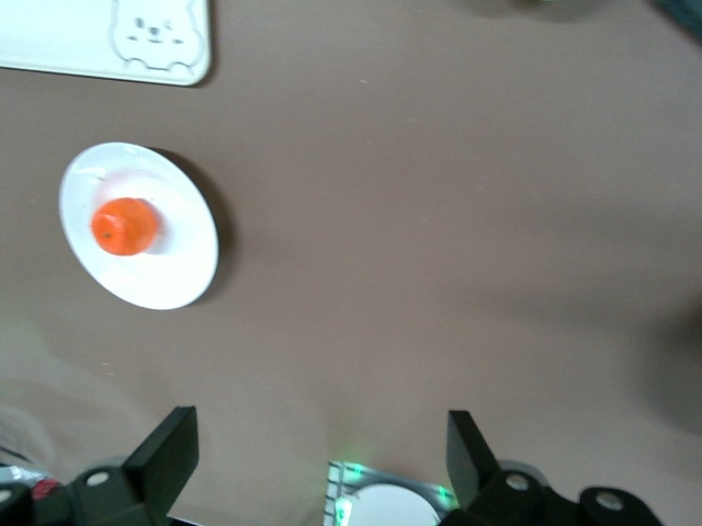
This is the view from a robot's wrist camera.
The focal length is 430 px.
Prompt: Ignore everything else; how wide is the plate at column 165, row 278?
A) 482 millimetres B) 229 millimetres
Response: B

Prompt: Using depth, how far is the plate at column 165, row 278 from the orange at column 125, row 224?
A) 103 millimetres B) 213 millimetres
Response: A

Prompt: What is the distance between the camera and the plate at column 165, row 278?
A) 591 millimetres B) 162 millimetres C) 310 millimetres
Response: A

